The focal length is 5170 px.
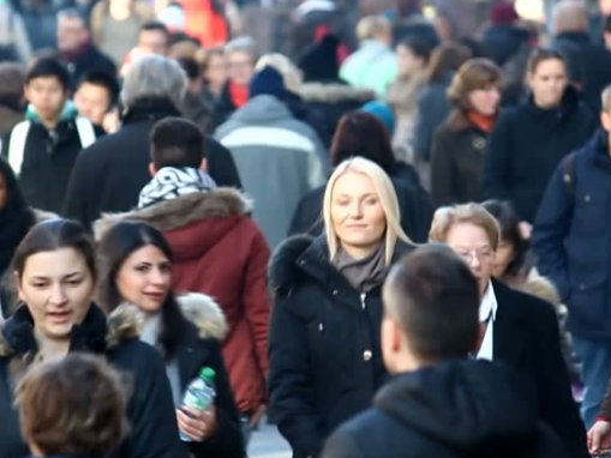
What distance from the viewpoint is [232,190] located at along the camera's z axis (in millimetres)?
19312

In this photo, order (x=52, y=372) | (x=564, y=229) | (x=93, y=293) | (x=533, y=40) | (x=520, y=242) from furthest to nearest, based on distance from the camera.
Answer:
(x=533, y=40) → (x=564, y=229) → (x=520, y=242) → (x=93, y=293) → (x=52, y=372)

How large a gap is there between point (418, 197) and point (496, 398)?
1032cm

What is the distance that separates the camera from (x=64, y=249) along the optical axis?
13.7 metres

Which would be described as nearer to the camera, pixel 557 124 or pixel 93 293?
pixel 93 293

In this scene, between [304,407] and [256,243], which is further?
[256,243]

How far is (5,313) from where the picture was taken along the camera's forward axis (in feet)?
61.2

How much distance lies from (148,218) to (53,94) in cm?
793

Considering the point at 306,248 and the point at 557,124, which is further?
the point at 557,124

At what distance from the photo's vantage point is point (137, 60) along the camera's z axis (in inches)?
947

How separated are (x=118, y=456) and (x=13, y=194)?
7858mm

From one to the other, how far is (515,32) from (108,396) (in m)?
30.6

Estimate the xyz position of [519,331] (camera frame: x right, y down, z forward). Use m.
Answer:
(0.62, 0.30, 14.90)

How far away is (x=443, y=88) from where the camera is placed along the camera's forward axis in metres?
35.0

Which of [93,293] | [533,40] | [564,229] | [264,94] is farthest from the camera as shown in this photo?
[533,40]

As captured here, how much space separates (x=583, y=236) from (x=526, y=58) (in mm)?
16876

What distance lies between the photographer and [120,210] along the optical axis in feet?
74.5

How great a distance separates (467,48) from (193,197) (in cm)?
1814

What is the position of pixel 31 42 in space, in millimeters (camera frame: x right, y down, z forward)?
(-2785, -1899, 52583)

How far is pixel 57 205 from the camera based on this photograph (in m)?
26.2

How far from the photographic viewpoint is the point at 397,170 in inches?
960

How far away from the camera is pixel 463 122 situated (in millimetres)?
28691

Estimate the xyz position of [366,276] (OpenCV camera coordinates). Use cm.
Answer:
(18, 14, 1542)
